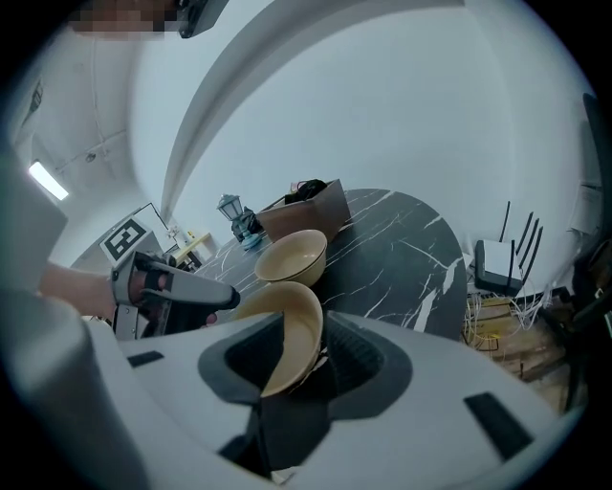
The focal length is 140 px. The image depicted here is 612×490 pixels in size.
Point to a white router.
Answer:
(498,263)

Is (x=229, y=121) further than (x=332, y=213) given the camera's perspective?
Yes

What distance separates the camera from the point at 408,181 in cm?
44.3

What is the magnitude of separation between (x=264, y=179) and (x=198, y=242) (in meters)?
1.298

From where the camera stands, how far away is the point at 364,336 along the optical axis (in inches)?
2.69

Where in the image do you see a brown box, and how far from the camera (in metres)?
(306, 215), 0.275 metres

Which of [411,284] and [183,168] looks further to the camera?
[183,168]

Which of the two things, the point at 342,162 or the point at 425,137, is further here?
the point at 342,162

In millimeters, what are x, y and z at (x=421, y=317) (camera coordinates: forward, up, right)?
(109, -72, 111)

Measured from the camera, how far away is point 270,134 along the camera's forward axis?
1.840 ft

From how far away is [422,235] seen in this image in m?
0.192

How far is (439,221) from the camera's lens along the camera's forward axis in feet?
0.645

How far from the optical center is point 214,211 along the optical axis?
1156 millimetres

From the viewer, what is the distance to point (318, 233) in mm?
231

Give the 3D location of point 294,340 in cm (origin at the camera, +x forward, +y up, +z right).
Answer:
(14.7, -11.1, -1.4)

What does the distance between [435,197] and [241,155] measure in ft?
3.086

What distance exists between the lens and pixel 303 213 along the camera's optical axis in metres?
0.276

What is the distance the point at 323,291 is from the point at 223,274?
323 millimetres

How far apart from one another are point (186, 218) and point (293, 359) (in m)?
2.218
